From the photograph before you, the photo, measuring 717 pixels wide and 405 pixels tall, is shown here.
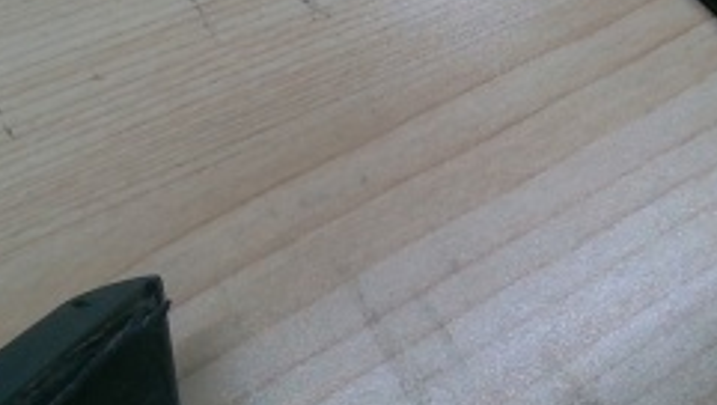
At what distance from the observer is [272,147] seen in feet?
0.407

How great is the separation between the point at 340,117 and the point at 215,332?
0.152 feet

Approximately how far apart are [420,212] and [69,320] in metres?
0.059

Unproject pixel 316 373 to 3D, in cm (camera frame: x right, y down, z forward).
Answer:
(-0.6, 2.7, 10.1)

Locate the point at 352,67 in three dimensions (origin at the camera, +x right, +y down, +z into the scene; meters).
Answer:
(-0.001, -0.027, 0.132)

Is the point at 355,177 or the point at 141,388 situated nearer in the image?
the point at 141,388

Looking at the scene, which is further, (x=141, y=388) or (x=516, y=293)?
(x=516, y=293)

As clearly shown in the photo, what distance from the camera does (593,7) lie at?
135 mm

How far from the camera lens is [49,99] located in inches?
5.32

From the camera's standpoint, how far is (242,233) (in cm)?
11.5

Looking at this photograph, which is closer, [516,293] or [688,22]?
[516,293]

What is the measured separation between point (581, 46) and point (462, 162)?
37 mm

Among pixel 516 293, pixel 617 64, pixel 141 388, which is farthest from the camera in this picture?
pixel 617 64

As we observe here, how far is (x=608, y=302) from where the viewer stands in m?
0.102

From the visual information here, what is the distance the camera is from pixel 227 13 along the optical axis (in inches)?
5.62

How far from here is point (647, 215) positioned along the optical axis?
10.9 centimetres

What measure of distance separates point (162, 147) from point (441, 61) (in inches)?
2.22

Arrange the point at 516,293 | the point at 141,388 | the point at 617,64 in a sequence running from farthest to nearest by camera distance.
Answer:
the point at 617,64
the point at 516,293
the point at 141,388

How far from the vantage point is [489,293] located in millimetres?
105

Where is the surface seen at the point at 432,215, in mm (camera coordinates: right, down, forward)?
(13, 2, 113)

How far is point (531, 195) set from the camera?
0.372 feet
